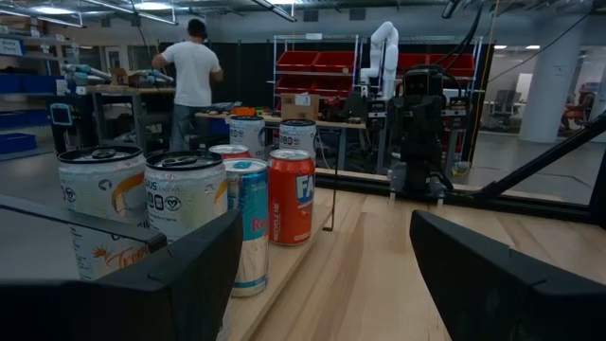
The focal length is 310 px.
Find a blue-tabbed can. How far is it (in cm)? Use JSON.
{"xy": [247, 170], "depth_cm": 28.5}
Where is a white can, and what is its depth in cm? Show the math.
Location: (247, 126)
Opposite edges: (230, 137), (264, 137)
Size in pixels = 264 - 230 = 34 px
Physical size ≈ 5.4 cm
Depth = focal length * physical size / size in pixels = 310 * 5.4 / 34 = 49.2 cm
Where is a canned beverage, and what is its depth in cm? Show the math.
Location: (291, 165)
Opposite edges: (292, 150), (292, 244)
Size in pixels = 244 - 150 = 94 px
Physical size ≈ 12.6 cm
Depth = focal length * physical size / size in pixels = 310 * 12.6 / 94 = 41.6 cm
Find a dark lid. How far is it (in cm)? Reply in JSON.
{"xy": [99, 154], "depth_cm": 22.3}
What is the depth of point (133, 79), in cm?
325.7
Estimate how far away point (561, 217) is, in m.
0.659
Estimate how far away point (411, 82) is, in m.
0.587
